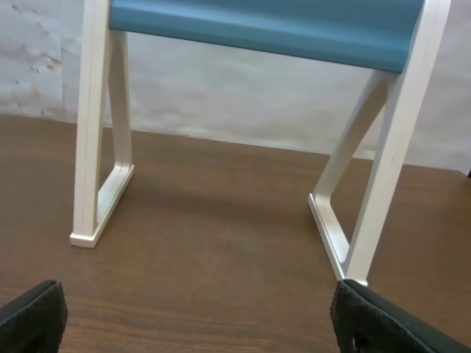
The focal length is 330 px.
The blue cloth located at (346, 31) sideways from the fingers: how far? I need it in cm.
Looks like 12.1 cm to the right.

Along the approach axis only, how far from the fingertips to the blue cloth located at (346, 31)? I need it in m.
About 0.235 m along the axis.

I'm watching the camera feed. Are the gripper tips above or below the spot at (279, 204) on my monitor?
The gripper tips appear below the spot at (279, 204) in the frame.

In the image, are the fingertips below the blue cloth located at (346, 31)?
Yes.

